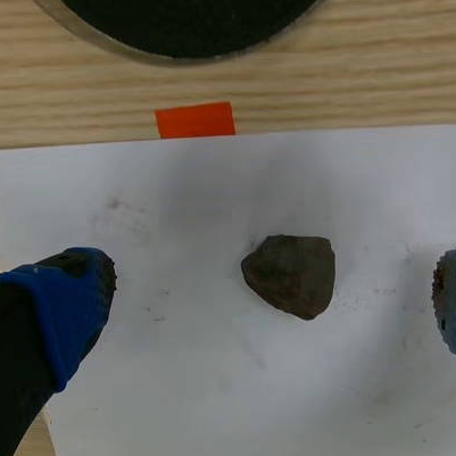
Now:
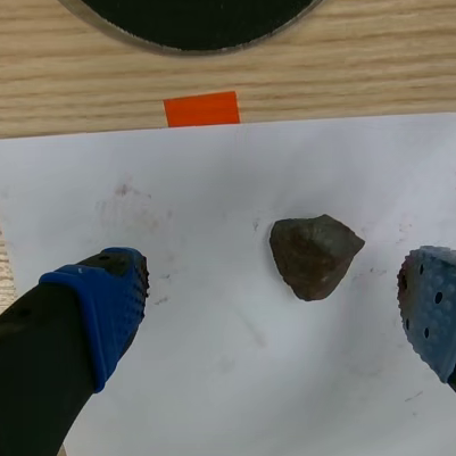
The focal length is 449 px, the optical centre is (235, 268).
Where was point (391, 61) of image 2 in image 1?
[398, 70]
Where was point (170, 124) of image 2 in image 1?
[162, 135]
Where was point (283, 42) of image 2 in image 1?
[281, 49]
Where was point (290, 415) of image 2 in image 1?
[290, 438]
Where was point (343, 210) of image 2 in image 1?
[346, 227]
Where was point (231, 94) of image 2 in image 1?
[226, 105]
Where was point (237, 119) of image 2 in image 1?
[232, 131]
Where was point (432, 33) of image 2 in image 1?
[442, 39]
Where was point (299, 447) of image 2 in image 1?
out of view
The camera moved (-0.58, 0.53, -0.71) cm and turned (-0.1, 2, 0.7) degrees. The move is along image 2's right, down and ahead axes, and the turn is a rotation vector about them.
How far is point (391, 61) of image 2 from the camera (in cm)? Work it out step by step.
Match in image 1: (398, 70)
Lens distortion: small
With the camera's turn undone = (398, 70) rotated by (0.1, -2, -0.7) degrees = (378, 70)
Parallax in x = 378 - 391 = -13 px
Pixels from centre = 378 - 235 = 143 px
Depth = (focal length * move right - pixels from centre * move ahead) / parallax = (449 * (-0.58) - 143 * (-0.71)) / (-13) = (-260.42 - (-101.53)) / (-13) = -158.89 / (-13) = 12.2 cm
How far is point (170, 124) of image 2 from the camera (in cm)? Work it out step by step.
Match in image 1: (162, 135)
Lens distortion: small
With the camera's turn undone = (162, 135) rotated by (0.1, -2, -0.7) degrees = (144, 134)
Parallax in x = 144 - 170 = -26 px
Pixels from centre = 144 - 235 = -91 px
Depth = (focal length * move right - pixels from centre * move ahead) / parallax = (449 * (-0.58) - (-91) * (-0.71)) / (-26) = (-260.42 - 64.61) / (-26) = -325.03 / (-26) = 12.5 cm
